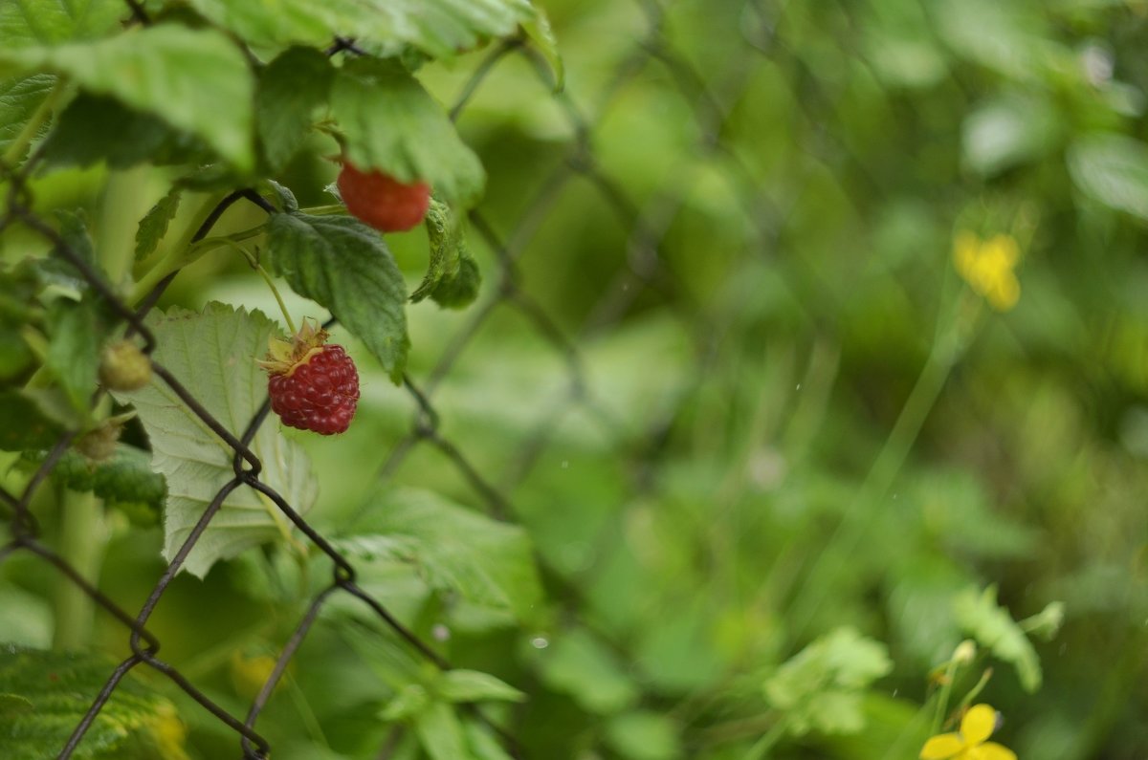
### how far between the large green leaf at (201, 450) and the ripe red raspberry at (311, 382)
Just about 3.1 centimetres.

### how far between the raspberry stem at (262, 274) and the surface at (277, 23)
Just about 5.6 centimetres.

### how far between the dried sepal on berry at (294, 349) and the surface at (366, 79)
Just about 5.9 centimetres.

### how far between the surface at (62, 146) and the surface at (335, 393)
Just about 7.0 centimetres.

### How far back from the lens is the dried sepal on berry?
The dried sepal on berry sits about 31.1 centimetres away.

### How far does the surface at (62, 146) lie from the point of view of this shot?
Around 26.1 centimetres.

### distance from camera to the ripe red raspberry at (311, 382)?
About 30.4 centimetres from the camera.

